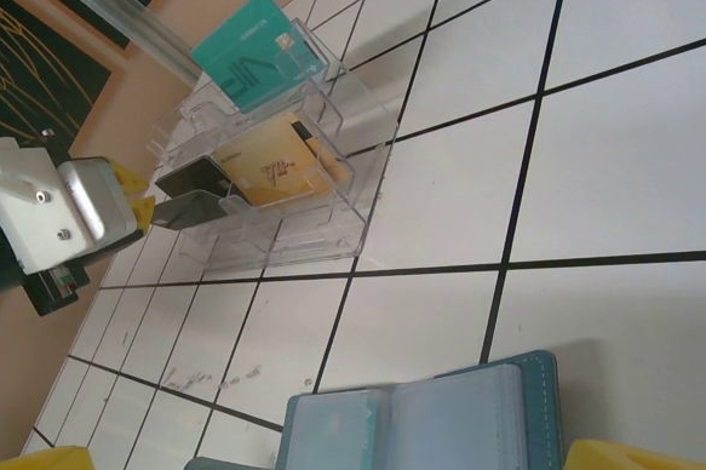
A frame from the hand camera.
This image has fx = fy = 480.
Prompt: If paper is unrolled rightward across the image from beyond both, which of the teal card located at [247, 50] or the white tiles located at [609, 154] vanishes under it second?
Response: The white tiles

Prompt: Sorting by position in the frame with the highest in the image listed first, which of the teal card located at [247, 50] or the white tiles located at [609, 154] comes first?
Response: The teal card

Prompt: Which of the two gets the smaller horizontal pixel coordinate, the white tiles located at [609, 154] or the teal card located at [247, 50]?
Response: The teal card

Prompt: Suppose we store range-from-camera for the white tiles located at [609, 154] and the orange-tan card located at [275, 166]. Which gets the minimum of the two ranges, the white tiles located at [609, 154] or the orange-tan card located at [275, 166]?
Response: The white tiles

